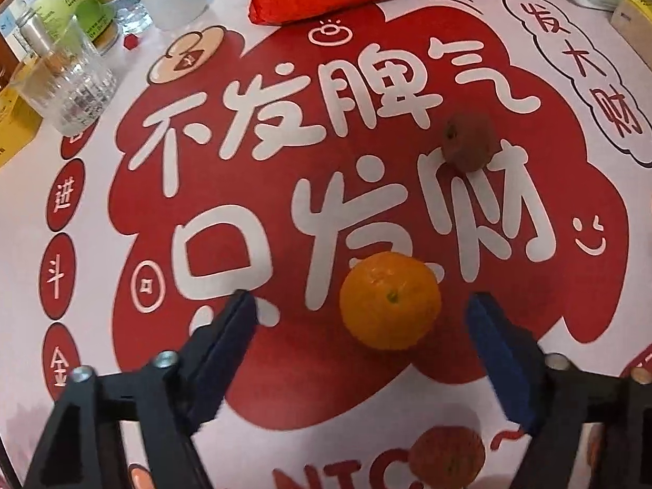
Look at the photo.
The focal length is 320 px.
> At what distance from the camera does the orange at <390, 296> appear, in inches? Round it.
5 inches
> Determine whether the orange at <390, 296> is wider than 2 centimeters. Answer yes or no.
yes
